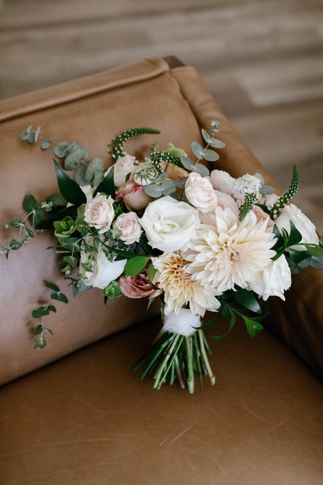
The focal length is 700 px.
The white rose @ (169,223) is at a depth of 0.84 m.
The cream dahlia flower @ (229,251) has a width of 0.11 m.
The estimated width of the white rose @ (169,223) is 0.07 m.
